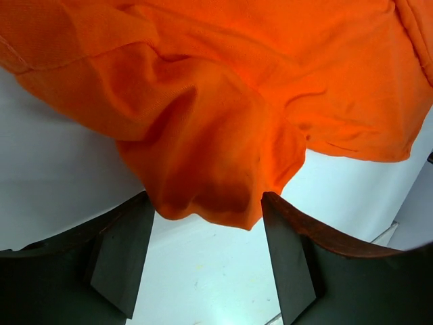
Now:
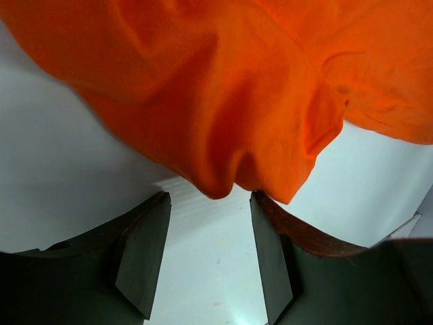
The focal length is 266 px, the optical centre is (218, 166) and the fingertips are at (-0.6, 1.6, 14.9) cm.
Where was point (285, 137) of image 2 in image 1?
[249, 169]
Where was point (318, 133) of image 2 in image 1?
[283, 165]
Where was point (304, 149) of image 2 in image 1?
[270, 180]
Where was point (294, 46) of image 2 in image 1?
[257, 95]
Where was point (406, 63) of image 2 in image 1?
[366, 97]
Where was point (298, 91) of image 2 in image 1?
[263, 131]
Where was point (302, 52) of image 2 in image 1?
[265, 99]
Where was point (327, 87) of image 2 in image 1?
[289, 125]
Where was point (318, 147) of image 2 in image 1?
[284, 179]
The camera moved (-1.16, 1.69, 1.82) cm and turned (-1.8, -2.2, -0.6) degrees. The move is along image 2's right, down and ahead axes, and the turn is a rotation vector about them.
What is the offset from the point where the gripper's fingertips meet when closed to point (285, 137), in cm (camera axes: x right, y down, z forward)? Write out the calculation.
Match in image 1: (249, 169)
Lens distortion: small
Corrected for the turn = (249, 169) rotated by (1.8, 2.2, 0.6) degrees = (259, 161)
Parallax in x = 259 - 285 = -26 px
Pixels from centre = 259 - 218 = 41 px
Depth = (focal length * move right - pixels from centre * move ahead) / parallax = (266 * (-1.16) - 41 * 1.82) / (-26) = (-308.56 - 74.62) / (-26) = -383.18 / (-26) = 14.7 cm
Right of the camera = (x - centre x) * depth / focal length = (285 - 218) * 14.7 / 266 = 3.7 cm
Down from the camera = (y - centre y) * depth / focal length = (137 - 166) * 14.7 / 266 = -1.6 cm
From the fingertips = (right, down, depth) - fingertips = (3.7, -1.6, 14.7) - (-0.6, 1.6, 14.9) = (4.3, -3.2, -0.2) cm
Between the fingers? no
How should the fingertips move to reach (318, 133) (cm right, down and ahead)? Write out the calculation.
Match in image 1: (283, 165)
Lens distortion: small
Corrected for the turn = (283, 165) rotated by (1.8, 2.2, 0.6) degrees = (294, 157)
Parallax in x = 294 - 318 = -24 px
Pixels from centre = 294 - 218 = 76 px
Depth = (focal length * move right - pixels from centre * move ahead) / parallax = (266 * (-1.16) - 76 * 1.82) / (-24) = (-308.56 - 138.32) / (-24) = -446.88 / (-24) = 18.6 cm
Right of the camera = (x - centre x) * depth / focal length = (318 - 218) * 18.6 / 266 = 7.0 cm
Down from the camera = (y - centre y) * depth / focal length = (133 - 166) * 18.6 / 266 = -2.3 cm
From the fingertips = (right, down, depth) - fingertips = (7.0, -2.3, 18.6) - (-0.6, 1.6, 14.9) = (7.6, -3.9, 3.7) cm
Between the fingers? no
